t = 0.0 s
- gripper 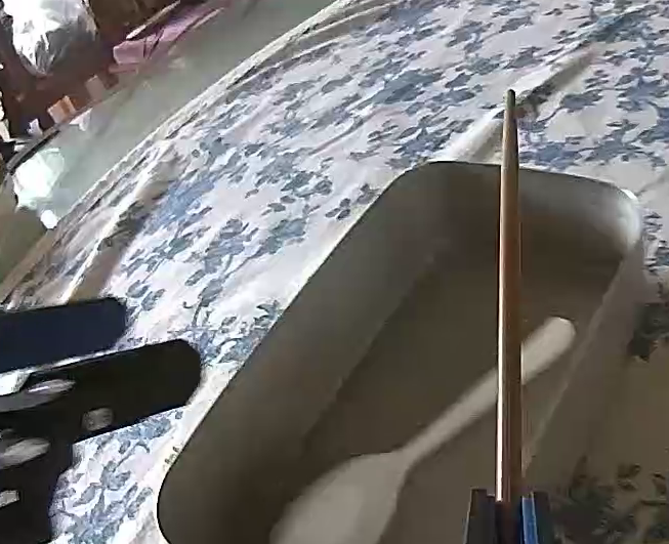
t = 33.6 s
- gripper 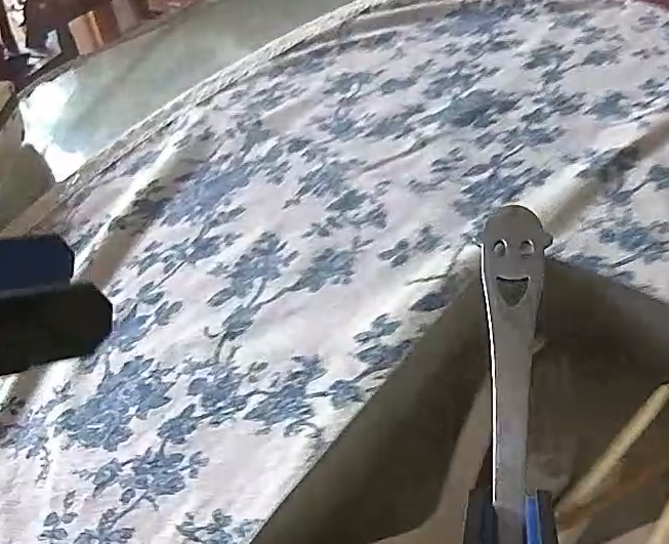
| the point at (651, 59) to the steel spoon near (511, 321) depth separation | 322 mm |
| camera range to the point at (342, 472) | 217 mm |
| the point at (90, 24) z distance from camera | 1611 mm |
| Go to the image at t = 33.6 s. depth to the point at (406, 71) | 507 mm |
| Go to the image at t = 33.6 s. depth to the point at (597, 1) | 567 mm |
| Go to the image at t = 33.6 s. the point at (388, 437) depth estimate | 233 mm |
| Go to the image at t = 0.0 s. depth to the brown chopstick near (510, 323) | 142 mm |
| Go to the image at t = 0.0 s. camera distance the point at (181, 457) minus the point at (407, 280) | -89 mm |
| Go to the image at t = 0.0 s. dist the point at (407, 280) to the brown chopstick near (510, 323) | 171 mm |
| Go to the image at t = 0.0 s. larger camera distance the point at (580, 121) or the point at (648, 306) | The point at (580, 121) |
